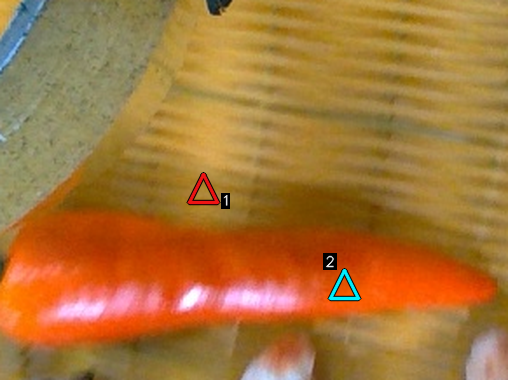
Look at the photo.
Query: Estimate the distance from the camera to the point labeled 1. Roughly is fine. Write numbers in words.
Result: Twenty-two centimetres.
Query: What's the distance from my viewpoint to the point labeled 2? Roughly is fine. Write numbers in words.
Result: Twenty centimetres.
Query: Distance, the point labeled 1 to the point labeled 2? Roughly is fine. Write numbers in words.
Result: Five centimetres.
